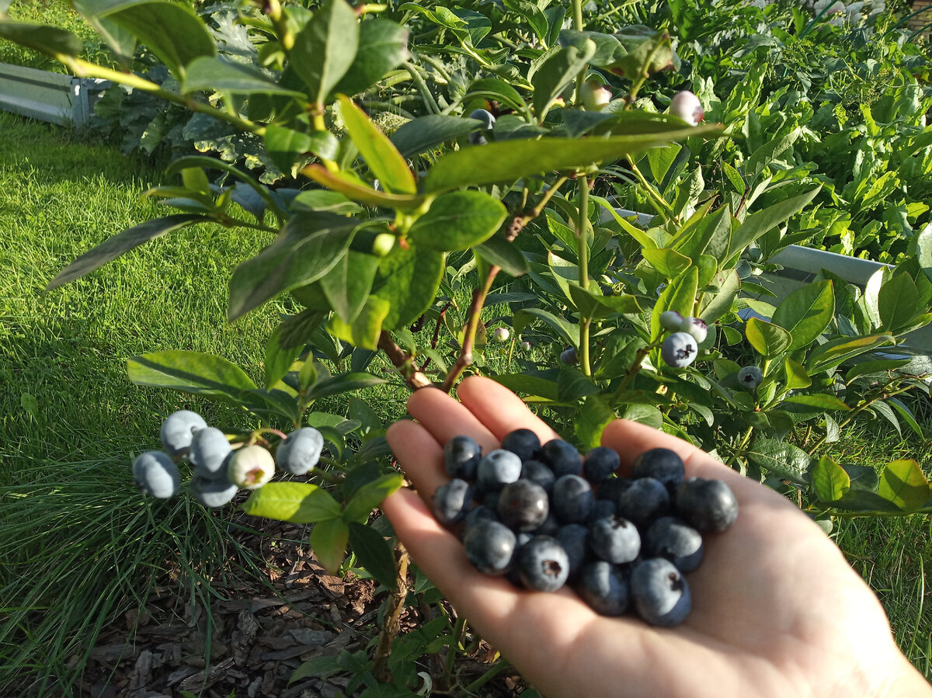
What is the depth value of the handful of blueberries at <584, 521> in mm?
roughly 278mm
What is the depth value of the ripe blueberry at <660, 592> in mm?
roughly 260mm
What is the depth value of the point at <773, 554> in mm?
roughly 272mm
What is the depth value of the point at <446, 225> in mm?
roughly 211mm
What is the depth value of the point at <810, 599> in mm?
roughly 267mm
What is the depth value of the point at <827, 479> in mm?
roughly 284mm
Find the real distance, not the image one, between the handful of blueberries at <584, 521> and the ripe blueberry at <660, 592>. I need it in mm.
roughly 29mm
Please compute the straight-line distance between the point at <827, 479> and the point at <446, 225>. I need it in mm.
roughly 143mm
